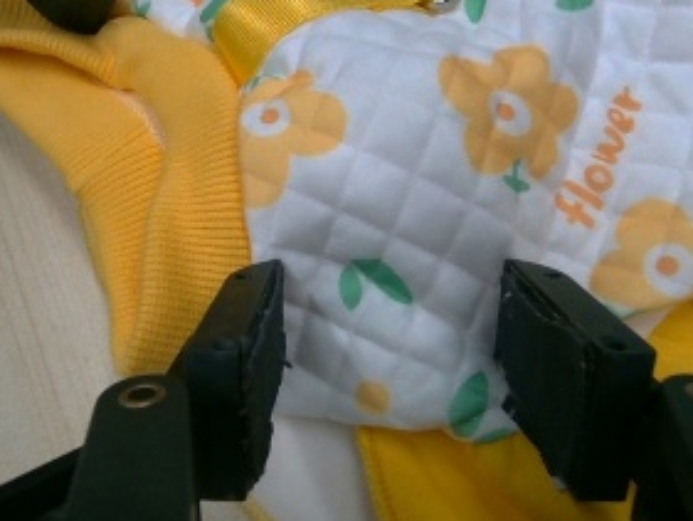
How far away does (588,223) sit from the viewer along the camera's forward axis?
0.10m

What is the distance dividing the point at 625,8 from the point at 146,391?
113mm

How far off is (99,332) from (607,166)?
4.61 inches

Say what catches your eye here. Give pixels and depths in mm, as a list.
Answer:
- quilted panel [400, 282]: 93 mm

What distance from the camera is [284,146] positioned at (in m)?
0.09

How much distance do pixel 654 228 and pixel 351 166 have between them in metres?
0.06

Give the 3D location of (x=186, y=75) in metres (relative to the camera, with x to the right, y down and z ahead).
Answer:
(-0.040, -0.046, 0.135)

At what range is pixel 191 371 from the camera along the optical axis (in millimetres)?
67

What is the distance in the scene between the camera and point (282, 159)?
9.0 cm

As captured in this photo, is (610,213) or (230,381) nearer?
(230,381)

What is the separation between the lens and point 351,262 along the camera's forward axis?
0.305 ft

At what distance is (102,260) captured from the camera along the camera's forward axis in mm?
116

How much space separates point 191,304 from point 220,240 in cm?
1.3

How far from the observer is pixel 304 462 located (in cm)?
11.0

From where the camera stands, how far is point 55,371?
12.4 centimetres

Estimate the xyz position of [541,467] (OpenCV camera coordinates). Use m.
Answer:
(0.032, 0.034, 0.088)

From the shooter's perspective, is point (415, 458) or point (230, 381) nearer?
point (230, 381)

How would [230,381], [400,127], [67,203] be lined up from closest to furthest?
1. [230,381]
2. [400,127]
3. [67,203]
